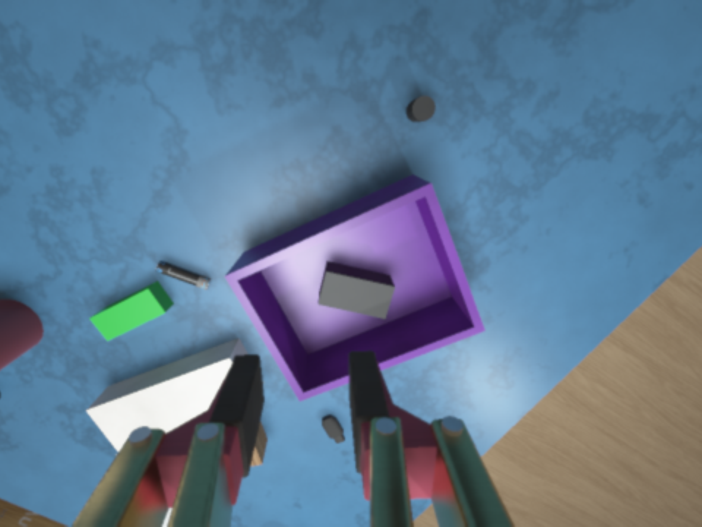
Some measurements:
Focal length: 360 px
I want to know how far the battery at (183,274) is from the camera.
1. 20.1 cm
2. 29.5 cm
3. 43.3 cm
2.
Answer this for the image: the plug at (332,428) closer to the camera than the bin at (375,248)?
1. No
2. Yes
1.
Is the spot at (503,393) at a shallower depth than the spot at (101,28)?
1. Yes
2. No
2.
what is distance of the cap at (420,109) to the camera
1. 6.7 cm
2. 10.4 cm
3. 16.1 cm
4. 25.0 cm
4.
